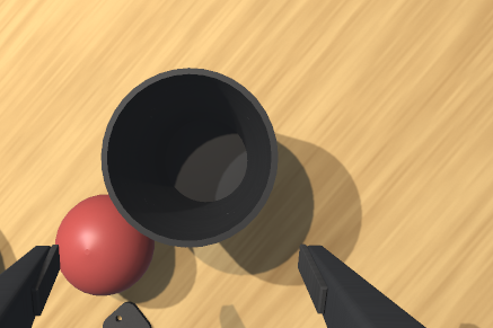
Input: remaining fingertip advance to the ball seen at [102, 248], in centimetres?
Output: about 8 cm
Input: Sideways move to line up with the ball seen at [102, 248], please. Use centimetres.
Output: 4 cm to the left
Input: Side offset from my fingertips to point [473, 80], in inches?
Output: 7 in to the right
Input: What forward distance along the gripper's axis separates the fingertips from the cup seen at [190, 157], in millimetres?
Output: about 145 mm
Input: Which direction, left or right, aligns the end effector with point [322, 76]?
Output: right
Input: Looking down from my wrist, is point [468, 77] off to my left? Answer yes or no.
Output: no
